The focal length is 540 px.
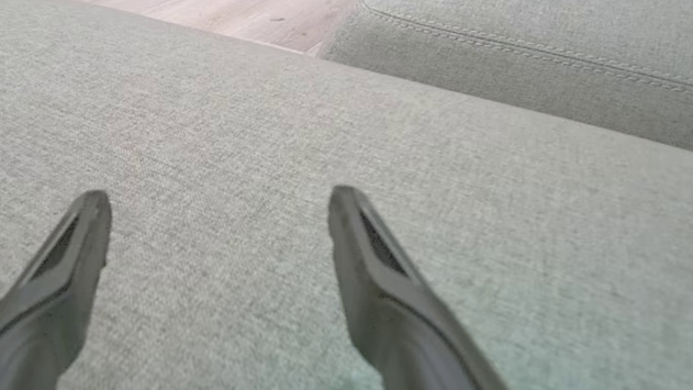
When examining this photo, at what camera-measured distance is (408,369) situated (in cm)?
7.7

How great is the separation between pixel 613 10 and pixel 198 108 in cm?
35.8

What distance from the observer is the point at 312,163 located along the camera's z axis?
0.567ft

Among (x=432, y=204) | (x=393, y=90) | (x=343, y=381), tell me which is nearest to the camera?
(x=343, y=381)

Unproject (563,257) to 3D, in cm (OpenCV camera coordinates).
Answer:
(5.3, 1.5, 15.4)

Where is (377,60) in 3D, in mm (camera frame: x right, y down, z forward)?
(24, -108, 451)

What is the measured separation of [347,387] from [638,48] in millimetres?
384

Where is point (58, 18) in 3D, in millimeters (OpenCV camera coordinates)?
(-152, -95, 261)

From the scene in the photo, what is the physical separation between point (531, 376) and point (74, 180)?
0.122m

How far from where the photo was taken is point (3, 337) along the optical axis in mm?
64

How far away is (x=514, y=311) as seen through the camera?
13.5cm

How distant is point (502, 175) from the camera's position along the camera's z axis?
184 mm

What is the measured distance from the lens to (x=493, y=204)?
169 millimetres

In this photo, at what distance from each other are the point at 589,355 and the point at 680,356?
0.066ft

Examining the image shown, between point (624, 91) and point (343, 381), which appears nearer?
point (343, 381)

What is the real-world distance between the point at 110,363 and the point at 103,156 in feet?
0.250

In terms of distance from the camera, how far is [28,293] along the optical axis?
0.073 meters

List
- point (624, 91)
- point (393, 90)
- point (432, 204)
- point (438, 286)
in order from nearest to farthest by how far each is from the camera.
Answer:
1. point (438, 286)
2. point (432, 204)
3. point (393, 90)
4. point (624, 91)

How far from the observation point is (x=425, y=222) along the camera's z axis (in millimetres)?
156

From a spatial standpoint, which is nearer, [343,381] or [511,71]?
[343,381]

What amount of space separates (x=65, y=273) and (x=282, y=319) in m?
0.053

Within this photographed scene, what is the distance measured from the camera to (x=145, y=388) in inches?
3.93

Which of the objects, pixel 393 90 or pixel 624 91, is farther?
pixel 624 91
